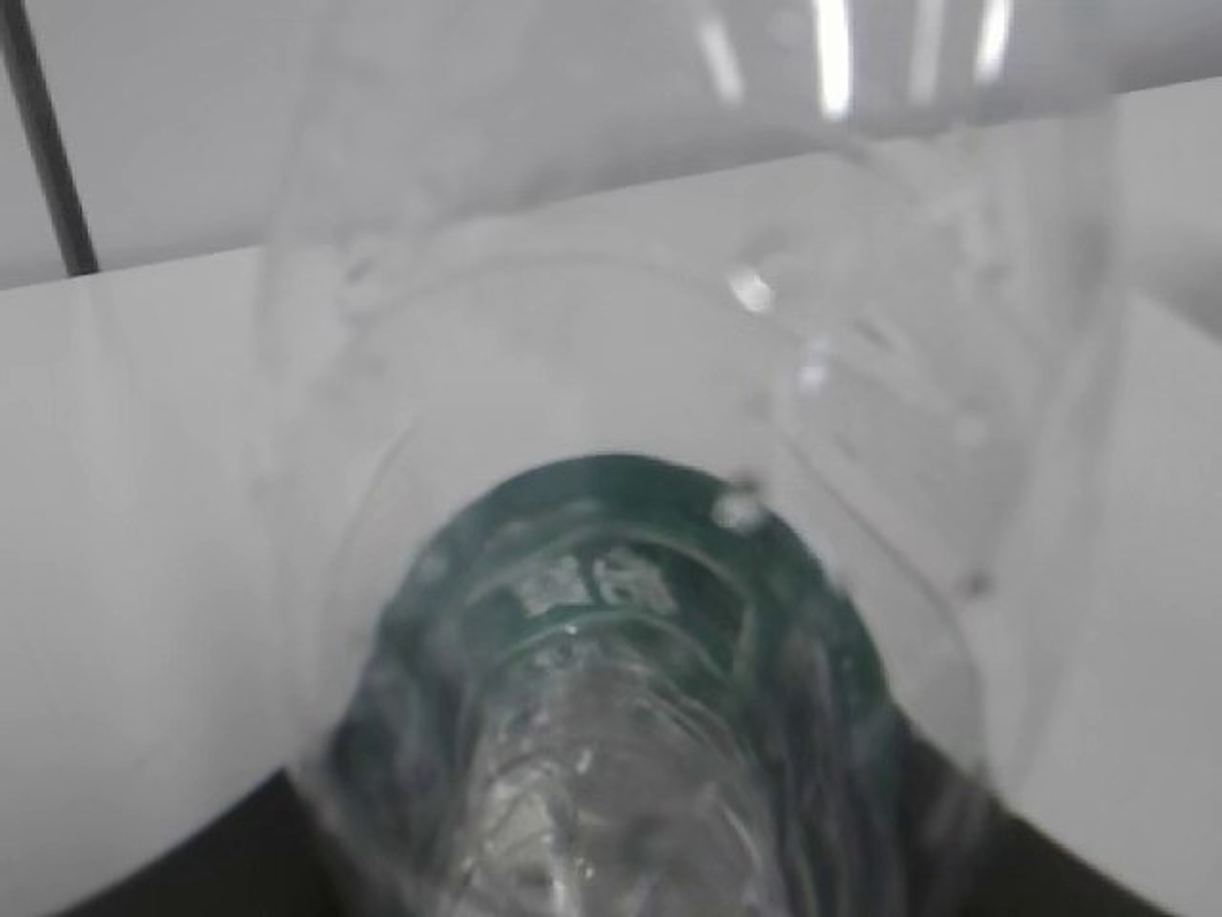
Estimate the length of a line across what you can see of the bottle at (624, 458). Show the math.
Real size ≈ 21.2 cm
Edges: (270, 458), (1093, 458)
Apparent size = 1093 − 270 = 823 px
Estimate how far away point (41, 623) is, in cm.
18.3
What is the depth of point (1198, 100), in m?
0.496
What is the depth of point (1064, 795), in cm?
17.4
